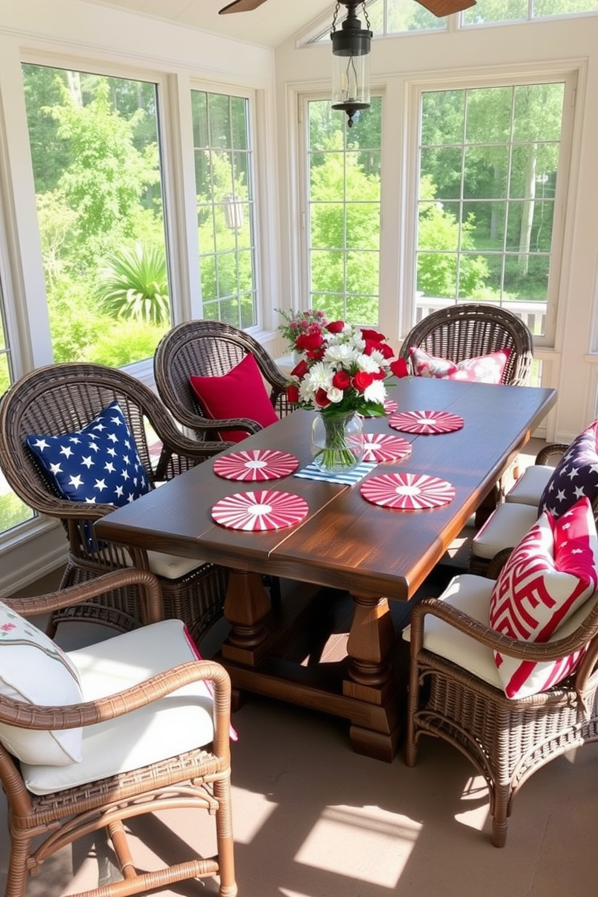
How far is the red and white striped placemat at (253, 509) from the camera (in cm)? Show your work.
Opposite edges: (210, 511), (308, 511)
Physical size ≈ 28.7 cm
Size in pixels = 308 - 210 = 98 px
Focal length ≈ 780 px
Depth = focal length * physical size / size in pixels = 780 * 28.7 / 98 = 228.4 cm
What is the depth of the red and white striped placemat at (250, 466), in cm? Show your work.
Opposite edges: (212, 467), (299, 464)
Physical size ≈ 29.6 cm
Size in pixels = sqrt((299 - 212)^2 + (467 - 464)^2) = 87 px
Depth = focal length * physical size / size in pixels = 780 * 29.6 / 87 = 265.4 cm
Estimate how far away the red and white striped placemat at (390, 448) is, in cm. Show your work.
Opposite edges: (362, 447), (411, 449)
Physical size ≈ 17.6 cm
Size in pixels = sqrt((411 - 362)^2 + (449 - 447)^2) = 49 px
Depth = focal length * physical size / size in pixels = 780 * 17.6 / 49 = 280.2 cm
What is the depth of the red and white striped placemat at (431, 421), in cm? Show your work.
Opposite edges: (388, 423), (464, 423)
Physical size ≈ 29.6 cm
Size in pixels = 464 - 388 = 76 px
Depth = focal length * physical size / size in pixels = 780 * 29.6 / 76 = 303.8 cm
